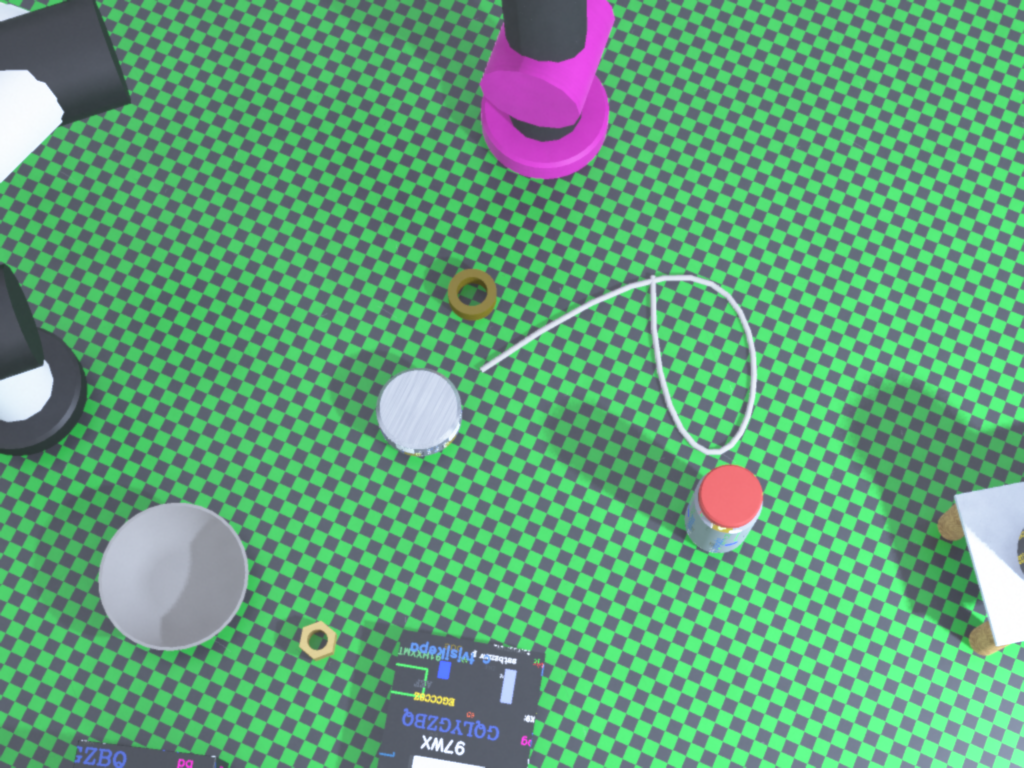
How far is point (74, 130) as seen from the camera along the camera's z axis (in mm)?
1805

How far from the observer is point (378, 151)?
1799mm

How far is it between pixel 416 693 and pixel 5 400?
1.581 ft

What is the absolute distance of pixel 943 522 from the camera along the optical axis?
1.655m

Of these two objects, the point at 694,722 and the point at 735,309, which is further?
the point at 735,309

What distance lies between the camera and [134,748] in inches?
60.48

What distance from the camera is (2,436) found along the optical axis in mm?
1667

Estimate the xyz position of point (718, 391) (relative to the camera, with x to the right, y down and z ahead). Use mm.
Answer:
(211, 8, 1718)

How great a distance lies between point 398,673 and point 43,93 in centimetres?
62.3

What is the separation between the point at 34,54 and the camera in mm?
1411

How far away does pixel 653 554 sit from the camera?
166.8 centimetres

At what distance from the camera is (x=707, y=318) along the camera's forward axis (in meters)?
1.742

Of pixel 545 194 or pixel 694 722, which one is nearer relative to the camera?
pixel 694 722

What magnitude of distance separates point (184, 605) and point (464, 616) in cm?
27.4

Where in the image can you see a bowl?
(173,576)

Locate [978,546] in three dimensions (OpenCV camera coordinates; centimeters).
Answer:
(43.8, 15.3, 158.3)

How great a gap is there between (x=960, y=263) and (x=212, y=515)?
81.1cm
